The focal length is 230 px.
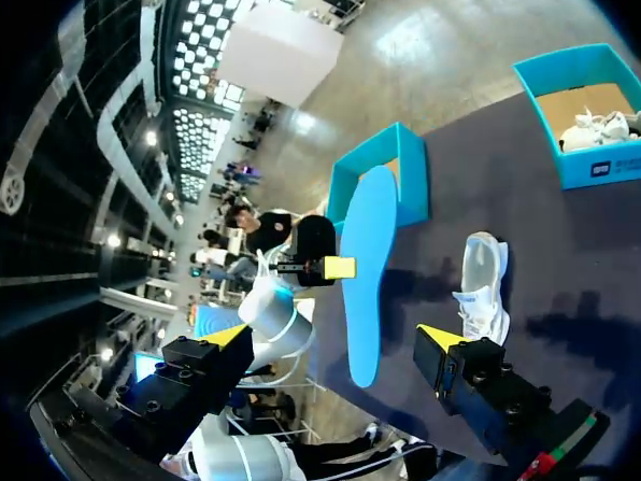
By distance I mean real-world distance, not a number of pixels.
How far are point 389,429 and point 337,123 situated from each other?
3946 millimetres

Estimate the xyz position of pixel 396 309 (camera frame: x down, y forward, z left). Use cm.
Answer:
(20.9, 63.9, -22.9)

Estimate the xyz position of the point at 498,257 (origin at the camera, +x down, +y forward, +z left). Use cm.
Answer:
(3.2, 34.3, -34.7)

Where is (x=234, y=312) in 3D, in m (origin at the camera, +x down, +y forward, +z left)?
(1.049, 3.056, 1.272)

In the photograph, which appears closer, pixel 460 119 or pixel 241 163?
pixel 460 119

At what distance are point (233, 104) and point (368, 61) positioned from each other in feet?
16.742

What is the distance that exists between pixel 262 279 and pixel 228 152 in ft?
25.014

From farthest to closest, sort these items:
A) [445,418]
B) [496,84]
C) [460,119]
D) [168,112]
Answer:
[168,112], [496,84], [460,119], [445,418]

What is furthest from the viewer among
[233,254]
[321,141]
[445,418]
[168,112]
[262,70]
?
[168,112]

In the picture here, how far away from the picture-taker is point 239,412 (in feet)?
7.680

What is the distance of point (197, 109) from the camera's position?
5.833 meters

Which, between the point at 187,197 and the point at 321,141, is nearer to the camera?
the point at 321,141

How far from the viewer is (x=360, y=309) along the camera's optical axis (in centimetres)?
24.4

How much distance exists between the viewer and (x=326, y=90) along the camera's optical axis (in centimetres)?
429.6

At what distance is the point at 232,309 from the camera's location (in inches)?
120.40

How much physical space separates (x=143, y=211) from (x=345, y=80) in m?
6.834

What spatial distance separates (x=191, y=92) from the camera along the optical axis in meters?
5.323

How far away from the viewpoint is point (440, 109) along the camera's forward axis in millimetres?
1548

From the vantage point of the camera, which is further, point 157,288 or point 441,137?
point 157,288

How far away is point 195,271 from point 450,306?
354.6 centimetres

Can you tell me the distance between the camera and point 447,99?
58.42 inches

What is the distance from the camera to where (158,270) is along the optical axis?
19.791 ft

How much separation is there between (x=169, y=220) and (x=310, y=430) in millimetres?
7200
